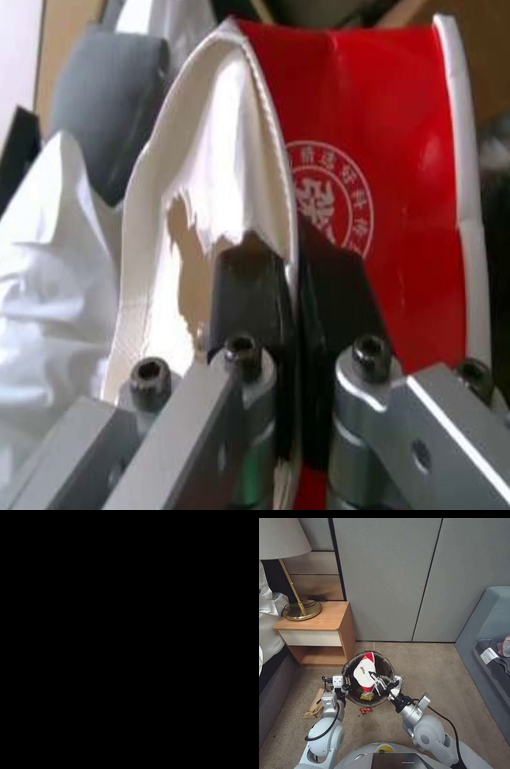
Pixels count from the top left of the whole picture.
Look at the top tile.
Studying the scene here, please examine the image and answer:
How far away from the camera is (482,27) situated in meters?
0.469

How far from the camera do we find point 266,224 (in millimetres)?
134

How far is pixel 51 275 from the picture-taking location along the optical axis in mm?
520

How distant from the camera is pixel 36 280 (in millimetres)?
516

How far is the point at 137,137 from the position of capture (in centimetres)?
70.0

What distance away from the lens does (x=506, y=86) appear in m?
0.471

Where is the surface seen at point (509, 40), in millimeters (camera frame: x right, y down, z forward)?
(270, -171, 486)

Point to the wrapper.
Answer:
[363, 173]

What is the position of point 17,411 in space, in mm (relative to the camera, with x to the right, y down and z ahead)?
(-267, 132, 507)

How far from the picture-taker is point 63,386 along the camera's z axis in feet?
1.704

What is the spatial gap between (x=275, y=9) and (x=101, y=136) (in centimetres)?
38.9

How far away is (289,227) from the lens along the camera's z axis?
0.430ft
